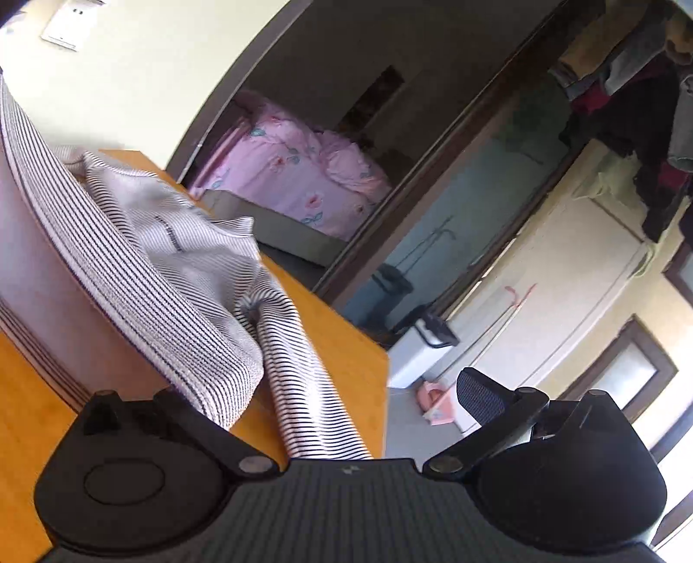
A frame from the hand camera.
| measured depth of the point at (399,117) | 3274 millimeters |
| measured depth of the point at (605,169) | 1145 millimeters |
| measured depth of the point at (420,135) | 3086 millimeters |
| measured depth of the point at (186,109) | 492 millimeters |
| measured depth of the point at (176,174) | 656 millimeters |
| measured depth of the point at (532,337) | 1514 millimeters |
